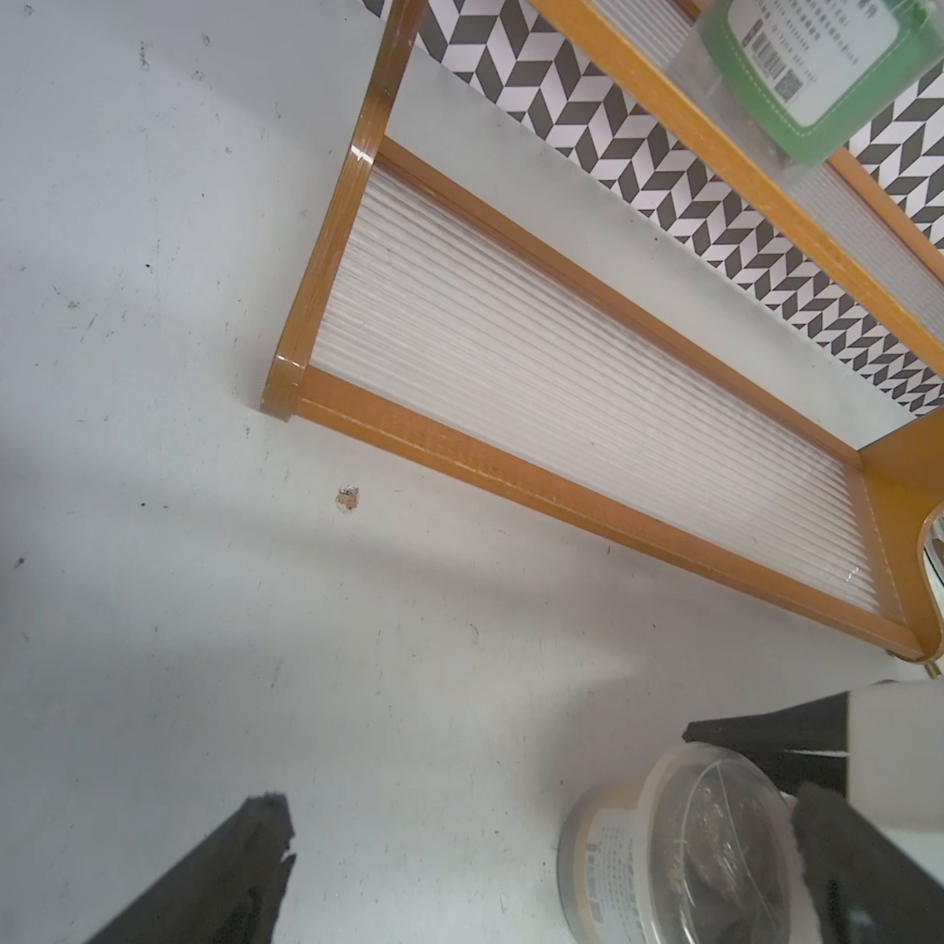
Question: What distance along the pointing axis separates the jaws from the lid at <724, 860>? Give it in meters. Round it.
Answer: The approach-axis offset between the TCP and the lid at <724, 860> is 0.05 m.

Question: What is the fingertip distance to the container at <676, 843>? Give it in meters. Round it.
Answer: The distance separating the container at <676, 843> from the fingertips is 0.12 m.

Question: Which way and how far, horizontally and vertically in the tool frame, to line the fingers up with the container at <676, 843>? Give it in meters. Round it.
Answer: The alignment correction needed for the container at <676, 843> in the gripper frame is 0.05 m right and 0.09 m down.

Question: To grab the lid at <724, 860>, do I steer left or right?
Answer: To line up with the lid at <724, 860>, the gripper must shift right.

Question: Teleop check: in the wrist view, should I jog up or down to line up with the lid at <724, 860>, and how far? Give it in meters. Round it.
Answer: In the gripper's frame, the lid at <724, 860> sits relative to its pointing line, up or down, at 0.10 m down.

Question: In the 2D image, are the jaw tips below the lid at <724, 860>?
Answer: No.

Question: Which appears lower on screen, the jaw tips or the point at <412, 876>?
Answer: The point at <412, 876> is lower in the shot.

